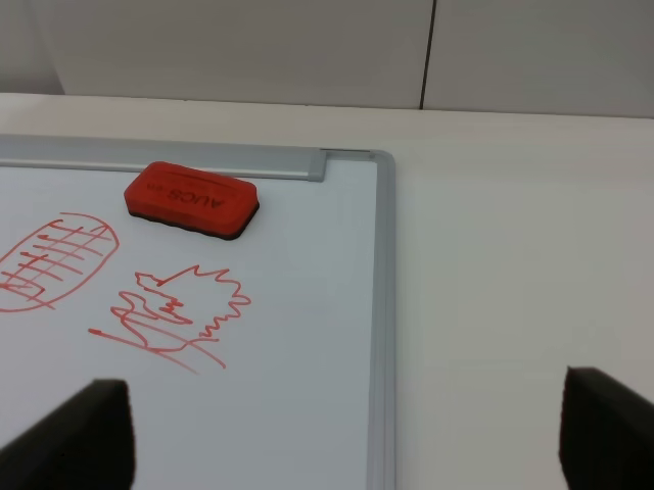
**Need to know how much deeper point (556, 54) is than point (286, 436). Use mm. A rough figure will do.**
Approximately 216 millimeters

**How far do you reckon point (528, 195) is from point (208, 76)? Use mm. A rough figure will do.**
Approximately 346 millimeters

**Next, the distance between point (286, 436) and point (141, 187). Use mm. A rough figure will do.**
Approximately 259 millimeters

**Is point (368, 352) nearer the camera than point (141, 187), or is it the reverse?**
Point (368, 352)

**What's the distance to point (528, 195) from the camera position? Use mm. A rough figure will do.**
Approximately 549 millimeters

**Depth to point (155, 312), please. Use mm. A rough figure will do.**
Approximately 460 millimeters

